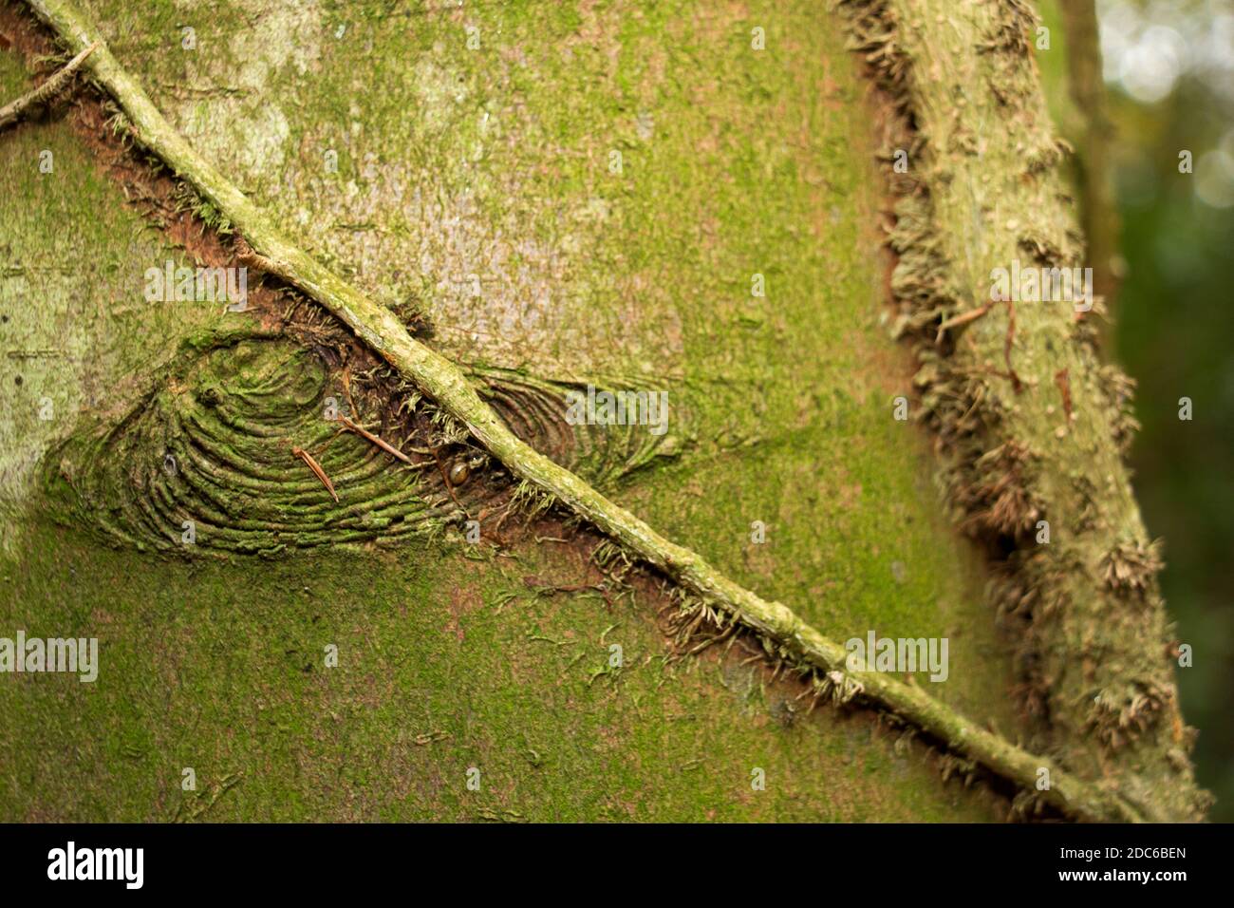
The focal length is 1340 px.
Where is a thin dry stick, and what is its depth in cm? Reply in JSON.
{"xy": [375, 440], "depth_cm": 37.1}
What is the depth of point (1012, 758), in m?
0.404
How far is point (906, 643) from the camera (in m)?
0.399
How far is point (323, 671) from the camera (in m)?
0.372
